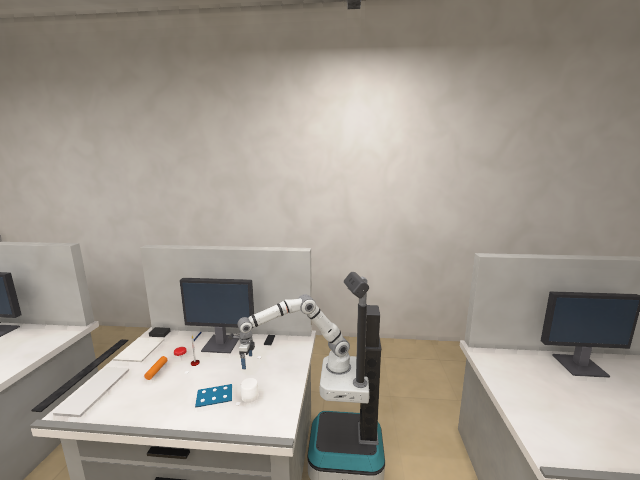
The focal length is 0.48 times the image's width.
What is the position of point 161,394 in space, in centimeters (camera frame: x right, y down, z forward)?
(-94.3, 91.9, 189.5)

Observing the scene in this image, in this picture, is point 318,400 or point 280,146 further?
point 280,146

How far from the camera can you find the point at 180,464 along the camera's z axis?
174.7 centimetres

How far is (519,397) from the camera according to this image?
6.099 ft

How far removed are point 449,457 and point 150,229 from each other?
3.76 metres

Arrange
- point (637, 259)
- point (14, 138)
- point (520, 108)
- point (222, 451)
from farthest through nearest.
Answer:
point (14, 138) > point (520, 108) > point (637, 259) > point (222, 451)

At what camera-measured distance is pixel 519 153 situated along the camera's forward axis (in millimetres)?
3259

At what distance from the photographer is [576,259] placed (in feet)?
6.99

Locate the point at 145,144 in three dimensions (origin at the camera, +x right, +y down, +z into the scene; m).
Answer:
(-1.964, -1.075, 3.586)

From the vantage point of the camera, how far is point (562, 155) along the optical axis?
10.587ft

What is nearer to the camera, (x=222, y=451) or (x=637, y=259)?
(x=222, y=451)

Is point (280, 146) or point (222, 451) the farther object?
point (280, 146)

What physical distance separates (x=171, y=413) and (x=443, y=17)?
387.6 centimetres

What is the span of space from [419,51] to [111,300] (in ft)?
15.18

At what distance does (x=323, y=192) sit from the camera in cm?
353.6

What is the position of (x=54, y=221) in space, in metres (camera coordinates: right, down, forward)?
(-3.268, -0.228, 3.921)

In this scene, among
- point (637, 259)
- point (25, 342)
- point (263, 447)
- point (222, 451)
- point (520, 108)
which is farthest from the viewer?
point (520, 108)

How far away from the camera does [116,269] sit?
4006mm

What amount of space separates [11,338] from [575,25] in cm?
554.6

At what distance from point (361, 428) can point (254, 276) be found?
1284mm

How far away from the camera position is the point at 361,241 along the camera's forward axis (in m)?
3.63

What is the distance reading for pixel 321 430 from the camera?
2244 mm

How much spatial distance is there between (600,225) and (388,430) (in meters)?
3.04
